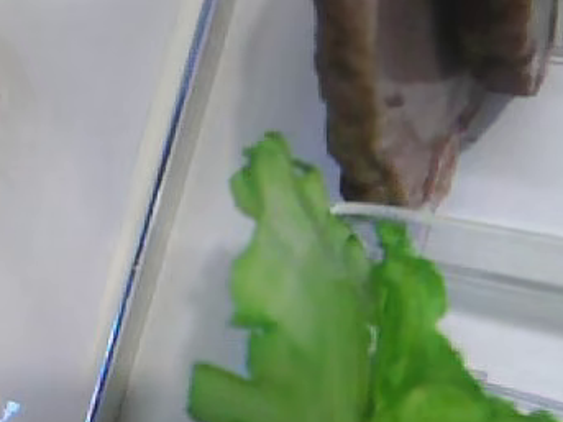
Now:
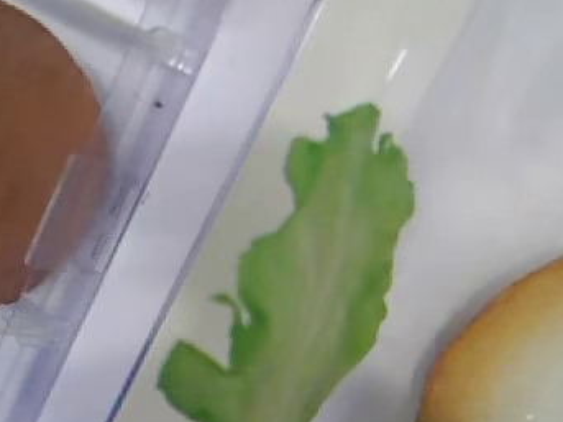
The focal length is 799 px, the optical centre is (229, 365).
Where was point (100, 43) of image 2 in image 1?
out of view
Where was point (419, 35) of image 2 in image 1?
out of view
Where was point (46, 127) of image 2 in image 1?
out of view
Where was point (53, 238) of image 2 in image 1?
out of view
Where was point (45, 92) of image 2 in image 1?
out of view
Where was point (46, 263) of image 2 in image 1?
out of view
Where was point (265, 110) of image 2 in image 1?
out of view
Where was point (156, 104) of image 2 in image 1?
out of view
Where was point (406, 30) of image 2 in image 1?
out of view
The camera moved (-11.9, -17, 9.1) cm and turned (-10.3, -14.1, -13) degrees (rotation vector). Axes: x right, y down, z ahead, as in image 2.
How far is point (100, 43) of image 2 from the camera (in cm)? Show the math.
Match in image 1: out of view, so can't triangulate
Estimated depth ≈ 28.7 cm
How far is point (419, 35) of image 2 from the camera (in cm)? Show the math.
Match in image 1: out of view, so can't triangulate
Estimated depth ≈ 21.0 cm
